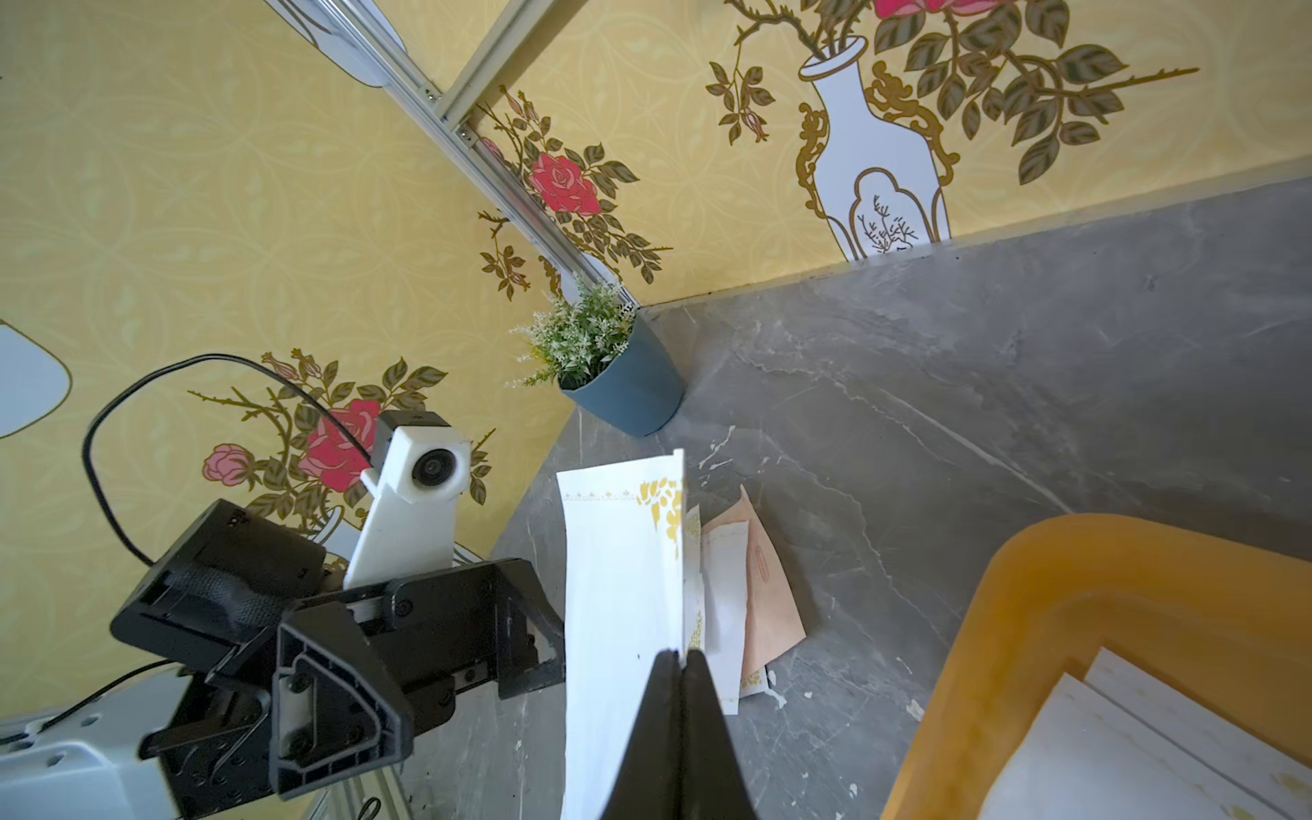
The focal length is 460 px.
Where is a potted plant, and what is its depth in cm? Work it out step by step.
Location: (594, 346)
Endpoints: (534, 319), (683, 388)
Size in pixels = sqrt((683 - 534)^2 + (388 - 319)^2) = 164 px
True size: about 20.0 cm
Distance = focal length * true size / size in pixels = 460 * 20.0 / 164 = 56.1 cm
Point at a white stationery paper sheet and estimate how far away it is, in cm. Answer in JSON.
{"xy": [726, 539], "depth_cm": 42.5}
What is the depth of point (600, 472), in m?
0.138
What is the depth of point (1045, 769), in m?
0.230
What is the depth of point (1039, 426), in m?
0.335
